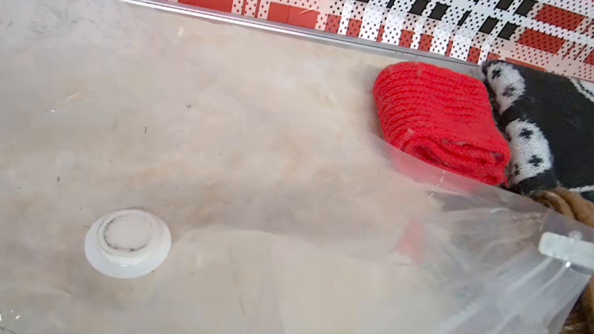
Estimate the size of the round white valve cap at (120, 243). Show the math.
True size: about 5.6 cm
Opposite edges: (85, 243), (171, 243)
Size in pixels = 171 - 85 = 86 px
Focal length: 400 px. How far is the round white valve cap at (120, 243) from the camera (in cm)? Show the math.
Depth = focal length * true size / size in pixels = 400 * 5.6 / 86 = 26.0 cm
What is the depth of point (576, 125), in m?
0.40
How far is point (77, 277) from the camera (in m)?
0.25
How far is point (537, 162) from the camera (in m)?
0.37
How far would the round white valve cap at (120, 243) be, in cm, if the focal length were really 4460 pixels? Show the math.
Depth = focal length * true size / size in pixels = 4460 * 5.6 / 86 = 290.4 cm
